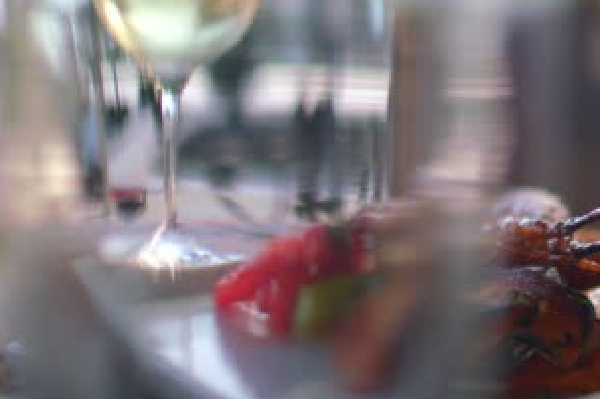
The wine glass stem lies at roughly 0.629 m from the camera.
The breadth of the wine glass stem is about 0.007 m.
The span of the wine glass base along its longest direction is 0.064 m.
